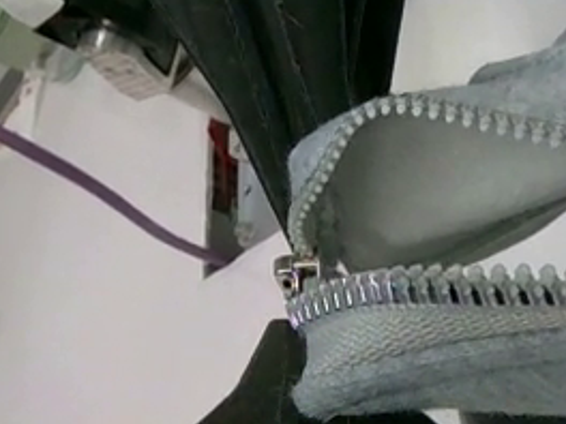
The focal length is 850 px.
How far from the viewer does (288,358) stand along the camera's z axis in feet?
0.406

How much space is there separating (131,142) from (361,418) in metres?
0.619

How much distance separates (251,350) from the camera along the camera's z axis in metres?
0.128

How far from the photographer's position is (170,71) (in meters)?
0.464

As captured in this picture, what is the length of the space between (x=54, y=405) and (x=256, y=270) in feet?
0.797

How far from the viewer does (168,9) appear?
15.0cm

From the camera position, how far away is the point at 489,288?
0.099m

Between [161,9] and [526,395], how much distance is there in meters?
0.092

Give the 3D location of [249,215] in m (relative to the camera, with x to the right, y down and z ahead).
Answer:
(-0.020, 0.002, 0.522)

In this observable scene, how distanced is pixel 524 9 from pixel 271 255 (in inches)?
7.71

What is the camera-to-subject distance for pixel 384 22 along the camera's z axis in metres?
0.186

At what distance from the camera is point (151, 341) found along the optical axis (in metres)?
0.566

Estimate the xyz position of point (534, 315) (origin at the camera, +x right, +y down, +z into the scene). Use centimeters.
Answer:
(2.9, 1.2, 9.5)

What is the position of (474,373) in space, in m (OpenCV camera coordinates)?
(0.022, 0.019, 0.097)

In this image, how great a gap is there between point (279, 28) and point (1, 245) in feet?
2.557

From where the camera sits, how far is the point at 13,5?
42.8 centimetres

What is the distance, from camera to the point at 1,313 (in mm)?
803
